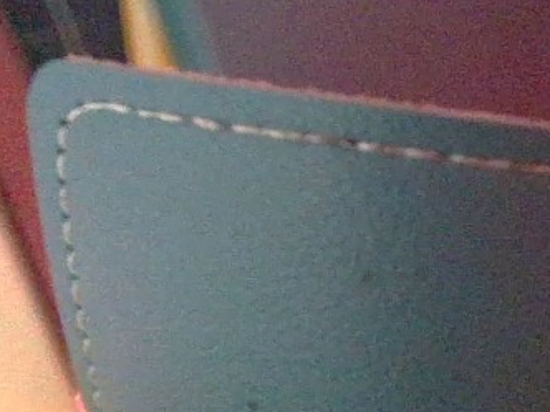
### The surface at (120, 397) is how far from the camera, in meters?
0.065m

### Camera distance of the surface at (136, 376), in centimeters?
6.2cm

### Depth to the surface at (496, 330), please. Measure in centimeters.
4.8cm

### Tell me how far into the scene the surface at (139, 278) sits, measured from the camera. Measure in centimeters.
5.9cm

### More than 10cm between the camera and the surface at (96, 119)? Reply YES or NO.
NO

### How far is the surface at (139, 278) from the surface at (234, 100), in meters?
0.019m

